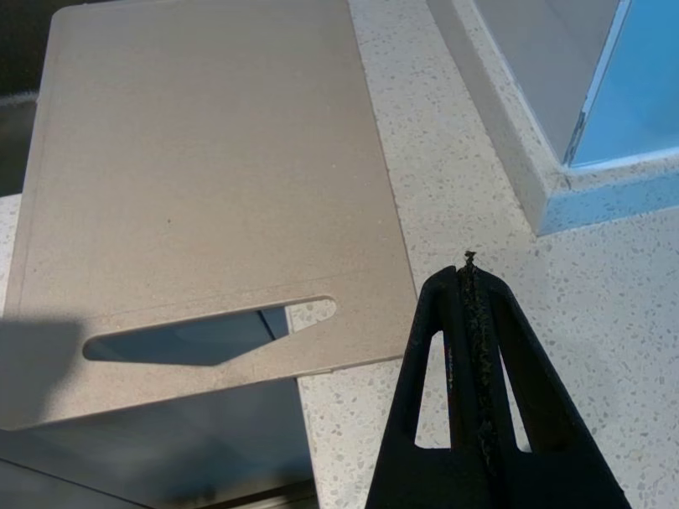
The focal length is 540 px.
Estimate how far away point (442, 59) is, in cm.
44.1
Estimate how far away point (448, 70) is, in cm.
43.5
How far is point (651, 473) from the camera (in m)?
0.29
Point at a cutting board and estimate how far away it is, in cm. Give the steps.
Pixel: (207, 208)
Opposite edges: (18, 223), (382, 154)
Apparent span = sqrt((382 - 18)^2 + (223 - 154)^2) = 370 px
True span ≈ 25.1 cm
Distance from the camera = focal length * true span / apparent span = 540 * 25.1 / 370 = 36.6 cm
